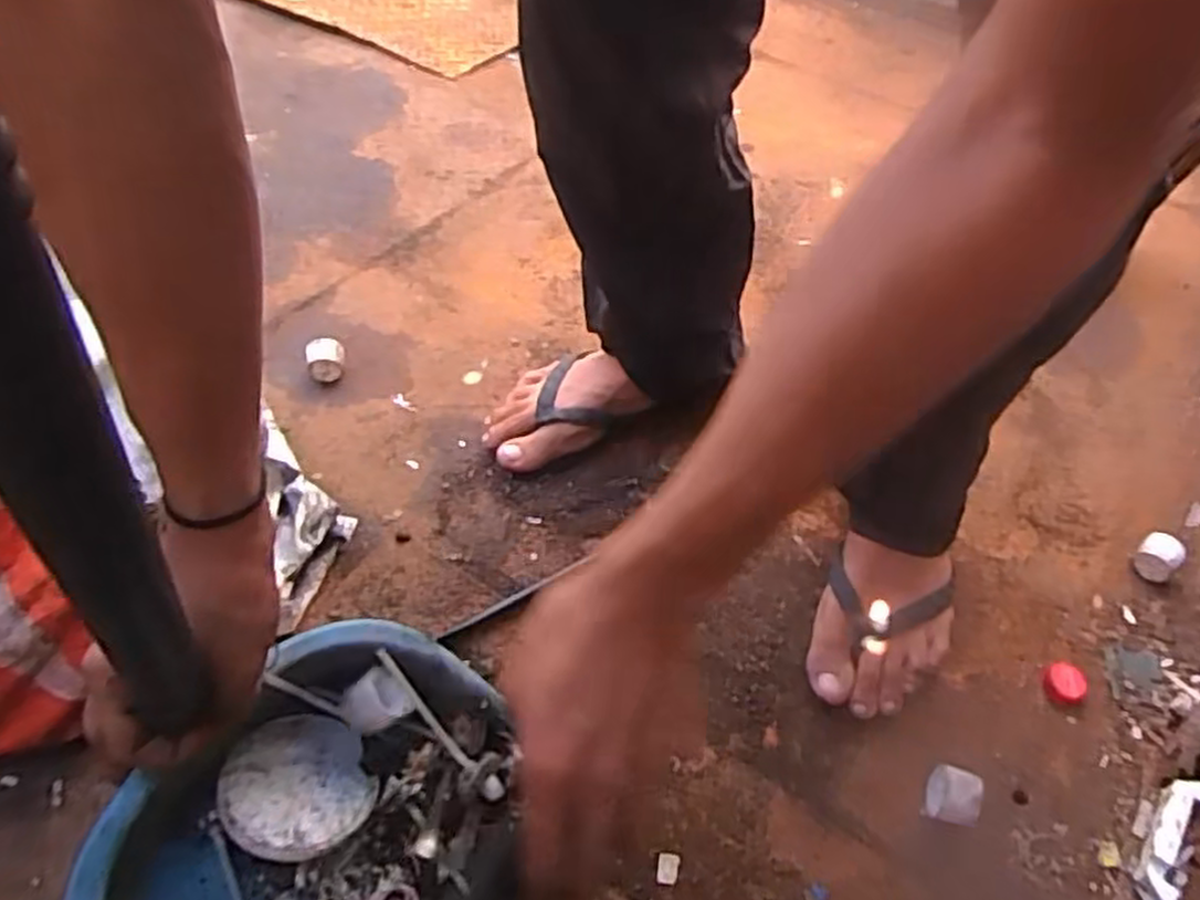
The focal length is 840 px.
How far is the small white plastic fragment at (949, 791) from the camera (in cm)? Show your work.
Opposite edges: (924, 789), (983, 803)
Physical span ≈ 3.9 cm
Span in pixels = sqrt((983 - 924)^2 + (803 - 789)^2) = 61 px
Depth = focal length * physical span / span in pixels = 840 * 3.9 / 61 = 53.7 cm
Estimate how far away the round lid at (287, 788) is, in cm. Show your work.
Opposite edges: (215, 790), (379, 790)
Physical span ≈ 9.4 cm
Span in pixels = 379 - 215 = 164 px
Depth = focal length * physical span / span in pixels = 840 * 9.4 / 164 = 48.1 cm
